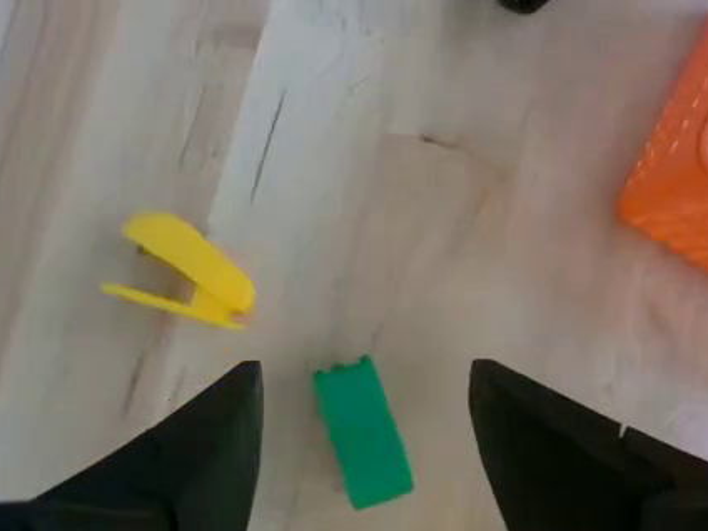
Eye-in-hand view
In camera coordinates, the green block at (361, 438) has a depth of 0.141 metres.
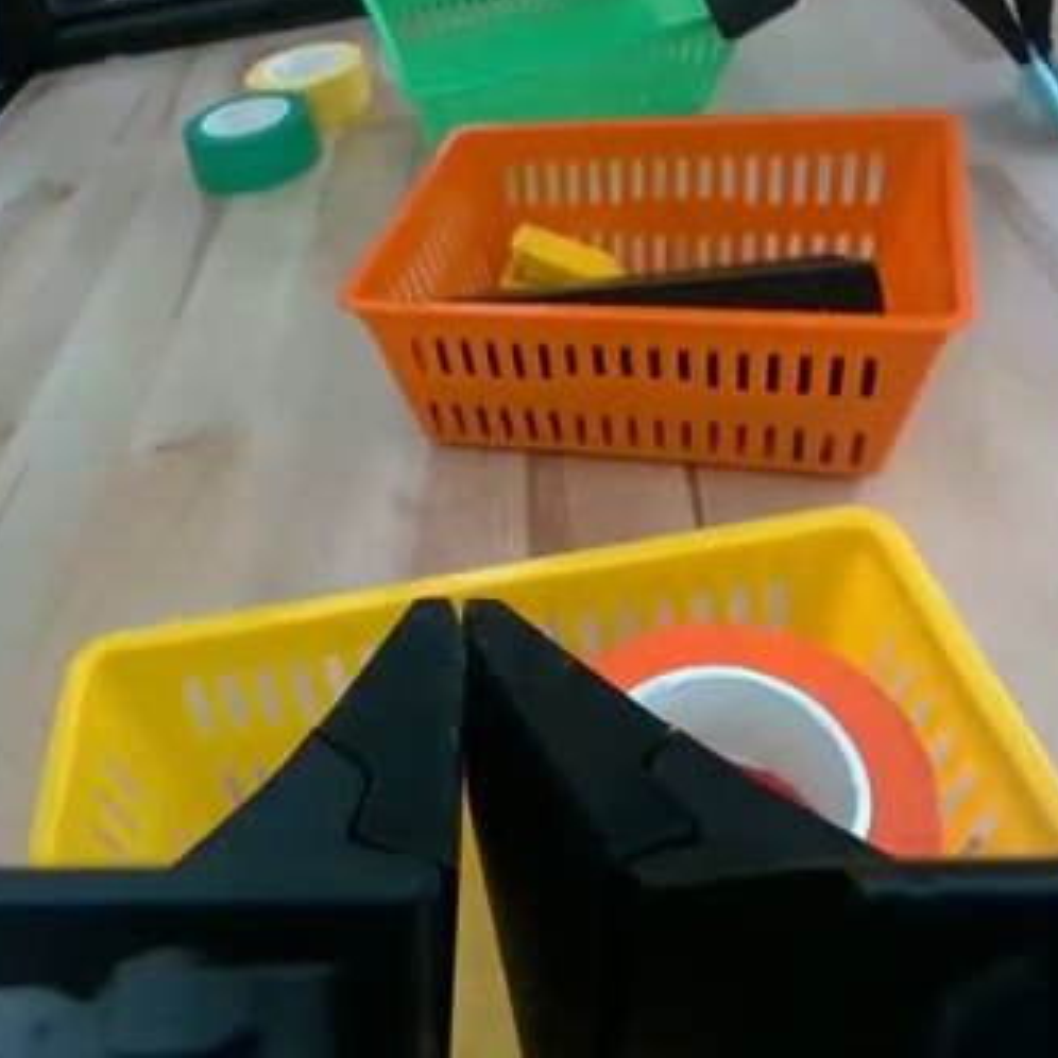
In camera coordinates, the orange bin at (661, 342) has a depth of 0.249 metres.
